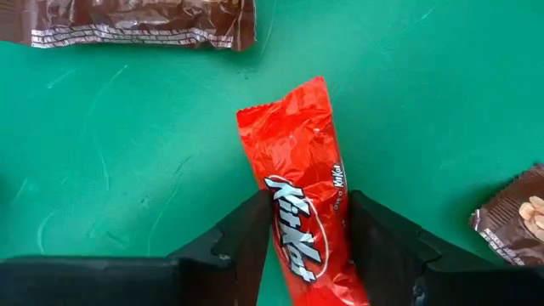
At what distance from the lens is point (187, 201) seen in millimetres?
106

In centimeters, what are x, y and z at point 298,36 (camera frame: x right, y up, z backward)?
(0.9, 4.5, -10.5)

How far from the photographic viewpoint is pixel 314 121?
93 millimetres

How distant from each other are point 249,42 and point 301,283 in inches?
3.49

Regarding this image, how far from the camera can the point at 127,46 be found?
0.106 metres

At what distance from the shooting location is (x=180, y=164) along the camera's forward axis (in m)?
0.107

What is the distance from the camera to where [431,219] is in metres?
0.106

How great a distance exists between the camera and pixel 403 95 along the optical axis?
0.345ft

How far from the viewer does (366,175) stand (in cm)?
10.6

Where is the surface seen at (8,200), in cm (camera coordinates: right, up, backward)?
(-10.5, -1.8, -10.7)

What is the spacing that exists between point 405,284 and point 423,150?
60 mm

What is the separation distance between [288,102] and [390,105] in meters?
0.041

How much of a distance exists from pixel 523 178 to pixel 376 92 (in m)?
0.065

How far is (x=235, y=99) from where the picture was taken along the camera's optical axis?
10.6 centimetres

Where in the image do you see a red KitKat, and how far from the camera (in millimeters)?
(304,199), 93 millimeters
